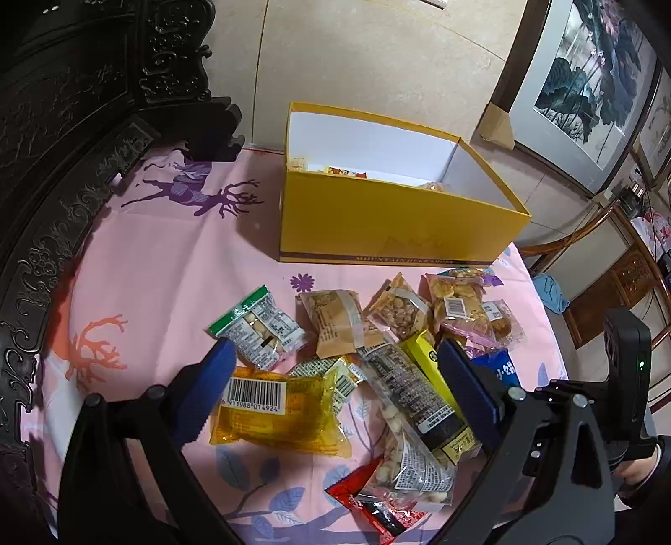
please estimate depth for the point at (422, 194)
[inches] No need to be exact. 9 inches
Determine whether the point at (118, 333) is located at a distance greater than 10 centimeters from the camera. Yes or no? yes
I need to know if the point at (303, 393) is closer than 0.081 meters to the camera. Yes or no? no
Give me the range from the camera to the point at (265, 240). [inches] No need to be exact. 12 inches
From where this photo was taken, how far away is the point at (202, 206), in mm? 325 millimeters
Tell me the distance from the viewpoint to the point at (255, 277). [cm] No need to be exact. 27 centimeters
